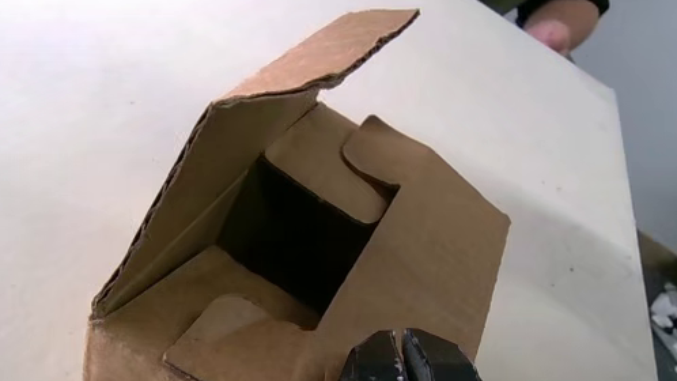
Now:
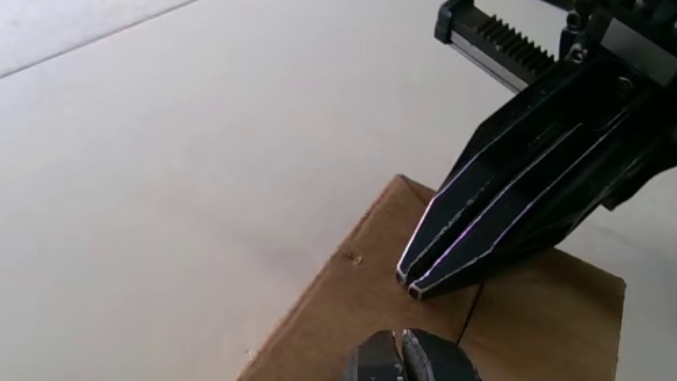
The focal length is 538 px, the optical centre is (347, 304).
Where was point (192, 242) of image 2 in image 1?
[106, 160]
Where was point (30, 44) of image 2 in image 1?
out of view
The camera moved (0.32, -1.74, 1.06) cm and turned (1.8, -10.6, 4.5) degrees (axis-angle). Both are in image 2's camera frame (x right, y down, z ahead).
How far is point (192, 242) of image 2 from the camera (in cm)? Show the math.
In image 1: (106, 160)
Lens distortion: small
With the camera's turn undone = (106, 160) rotated by (-1.8, 10.6, -4.5) degrees = (210, 201)
Disparity in y = 201 − 242 = -41 px
Pixels from centre = 201 − 304 = -103 px
Depth = (focal length × move down − pixels from centre × move ahead) / disparity = (538 × (-1.74) − (-103) × 1.06) / (-41) = (-936.12 − (-109.18)) / (-41) = -826.94 / (-41) = 20.2 cm
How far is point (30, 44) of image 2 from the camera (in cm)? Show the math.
In image 1: out of view, so can't triangulate
Estimated depth ≈ 24.6 cm
